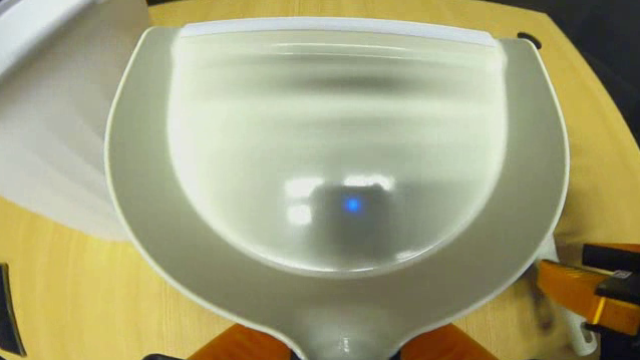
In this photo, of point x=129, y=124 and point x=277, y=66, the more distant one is point x=277, y=66.
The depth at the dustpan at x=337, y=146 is 6.0 inches.
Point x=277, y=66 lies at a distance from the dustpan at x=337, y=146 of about 2.1 inches.
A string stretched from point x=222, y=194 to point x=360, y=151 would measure 2.8 inches.
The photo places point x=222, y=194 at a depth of 5.9 inches.
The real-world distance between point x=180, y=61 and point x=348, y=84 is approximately 3.5 inches.
